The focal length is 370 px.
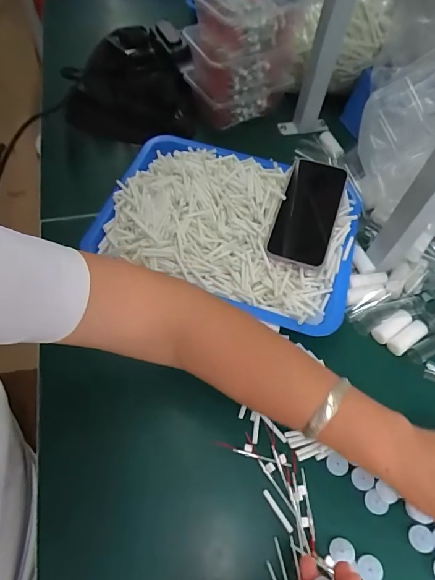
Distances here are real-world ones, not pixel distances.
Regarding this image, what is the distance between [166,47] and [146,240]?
383mm

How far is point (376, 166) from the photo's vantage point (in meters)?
0.48

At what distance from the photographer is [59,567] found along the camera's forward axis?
330mm

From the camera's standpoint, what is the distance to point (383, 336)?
1.445 feet

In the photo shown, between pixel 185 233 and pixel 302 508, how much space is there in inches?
12.73

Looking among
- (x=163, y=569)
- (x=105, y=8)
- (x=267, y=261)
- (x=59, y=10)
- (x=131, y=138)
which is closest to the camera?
(x=163, y=569)

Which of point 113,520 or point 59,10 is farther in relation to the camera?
point 59,10

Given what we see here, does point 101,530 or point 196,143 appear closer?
point 101,530

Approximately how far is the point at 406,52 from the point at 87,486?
0.66 meters

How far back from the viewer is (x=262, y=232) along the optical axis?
477 millimetres

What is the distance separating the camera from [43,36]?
3.774 ft

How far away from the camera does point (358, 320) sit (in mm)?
447

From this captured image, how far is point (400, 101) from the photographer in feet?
1.50

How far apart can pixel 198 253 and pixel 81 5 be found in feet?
2.82

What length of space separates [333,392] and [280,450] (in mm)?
104

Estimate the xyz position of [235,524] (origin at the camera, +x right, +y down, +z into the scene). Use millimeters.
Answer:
(17, 219, 347)

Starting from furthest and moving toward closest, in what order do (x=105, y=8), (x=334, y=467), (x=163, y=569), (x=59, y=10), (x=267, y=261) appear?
(x=59, y=10)
(x=105, y=8)
(x=267, y=261)
(x=334, y=467)
(x=163, y=569)

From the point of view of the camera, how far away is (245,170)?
505 millimetres

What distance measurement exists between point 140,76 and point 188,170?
238mm

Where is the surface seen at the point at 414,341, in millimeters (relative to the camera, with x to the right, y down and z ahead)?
(234, 61, 440)

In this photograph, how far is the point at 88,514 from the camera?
1.160ft

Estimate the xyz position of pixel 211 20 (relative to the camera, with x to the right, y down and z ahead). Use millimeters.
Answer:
(-9, -361, 497)

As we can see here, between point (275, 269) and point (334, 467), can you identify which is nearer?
point (334, 467)
